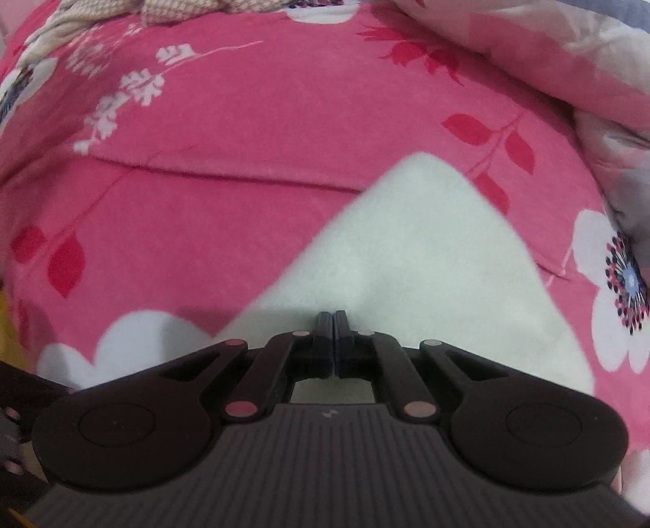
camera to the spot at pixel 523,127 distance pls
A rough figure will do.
It's about 0.23 m away.

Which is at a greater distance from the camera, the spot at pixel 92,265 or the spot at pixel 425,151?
The farther one is the spot at pixel 425,151.

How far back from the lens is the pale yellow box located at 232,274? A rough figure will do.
This image doesn't seem to have a pale yellow box in it.

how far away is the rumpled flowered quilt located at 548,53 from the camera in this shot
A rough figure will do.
I'd say 0.19 m.

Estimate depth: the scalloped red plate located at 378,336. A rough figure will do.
I can't see the scalloped red plate here.

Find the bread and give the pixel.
No bread in view, so I can't say.

